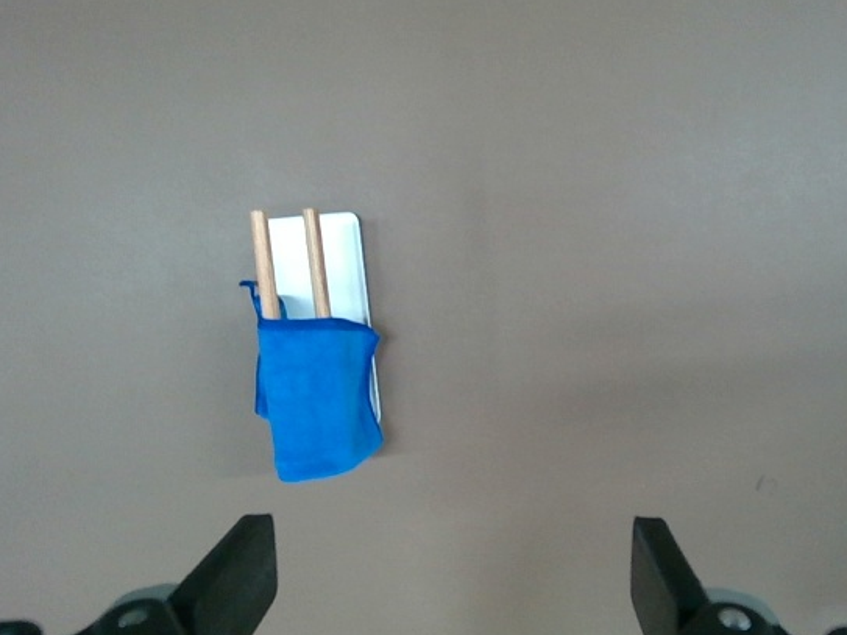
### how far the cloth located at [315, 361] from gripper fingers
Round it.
44 cm away.

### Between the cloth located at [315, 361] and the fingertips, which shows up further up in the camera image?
The cloth located at [315, 361] is further up in the camera image.

